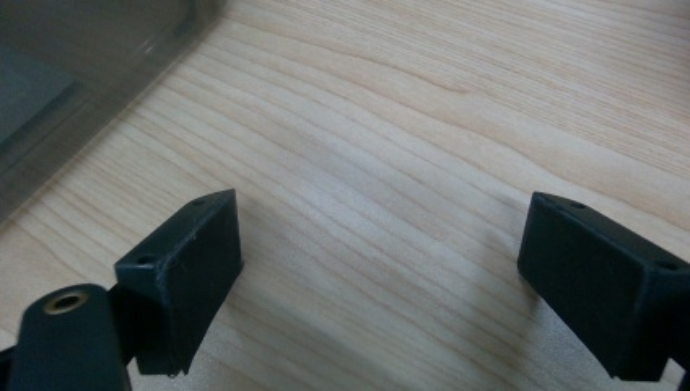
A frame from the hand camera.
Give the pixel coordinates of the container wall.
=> (72, 74)
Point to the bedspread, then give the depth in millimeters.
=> I don't see the bedspread anywhere in the frame.
